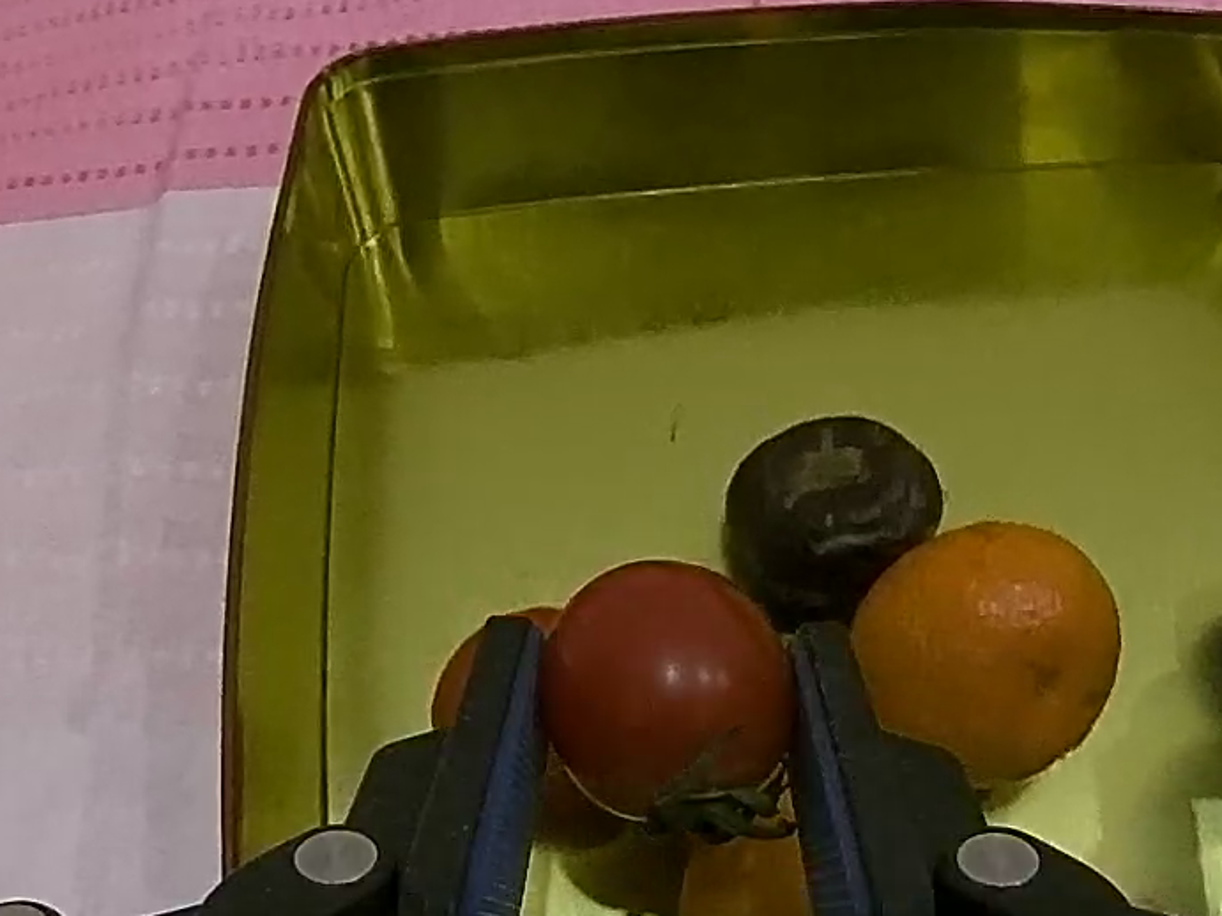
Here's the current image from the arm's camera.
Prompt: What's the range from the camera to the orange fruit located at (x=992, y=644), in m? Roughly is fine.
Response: 0.14

